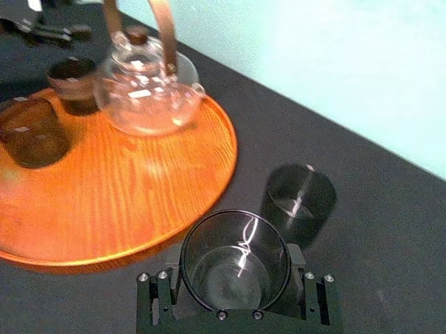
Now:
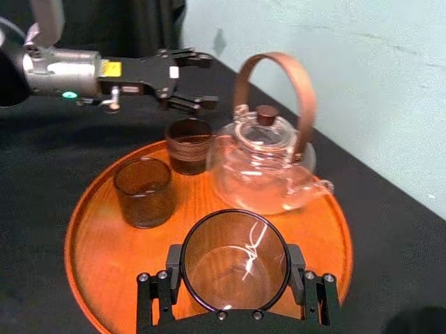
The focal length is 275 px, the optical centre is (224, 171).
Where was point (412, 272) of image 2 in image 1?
[290, 156]
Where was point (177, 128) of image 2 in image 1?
[59, 69]
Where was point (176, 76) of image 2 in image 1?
[38, 9]
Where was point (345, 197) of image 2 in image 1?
[237, 110]
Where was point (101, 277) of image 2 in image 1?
out of view
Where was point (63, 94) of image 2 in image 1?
out of view
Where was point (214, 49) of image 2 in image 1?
out of view
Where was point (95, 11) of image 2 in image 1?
out of view
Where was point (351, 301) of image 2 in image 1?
[239, 187]
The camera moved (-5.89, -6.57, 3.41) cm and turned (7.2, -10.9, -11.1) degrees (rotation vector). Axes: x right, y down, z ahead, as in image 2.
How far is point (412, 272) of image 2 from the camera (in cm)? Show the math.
Match in image 1: (290, 156)
Lens distortion: small
Without the rotation = (290, 156) rotated by (-7.2, 10.9, 11.1) degrees = (347, 210)
Parallax in x = 347 − 412 = -65 px
Pixels from centre = 347 − 224 = 123 px
Depth = (focal length × move right − pixels from centre × move ahead) / parallax = (275 × (-5.89) − 123 × 3.41) / (-65) = (-1619.75 − 419.43) / (-65) = -2039.18 / (-65) = 31.4 cm
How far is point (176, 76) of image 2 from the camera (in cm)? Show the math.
Match in image 1: (38, 9)
Lens distortion: small
Without the rotation = (38, 9) rotated by (-7.2, 10.9, 11.1) degrees = (140, 41)
Parallax in x = 140 − 176 = -36 px
Pixels from centre = 140 − 224 = -84 px
Depth = (focal length × move right − pixels from centre × move ahead) / parallax = (275 × (-5.89) − (-84) × 3.41) / (-36) = (-1619.75 − (-286.44)) / (-36) = -1333.31 / (-36) = 37.0 cm
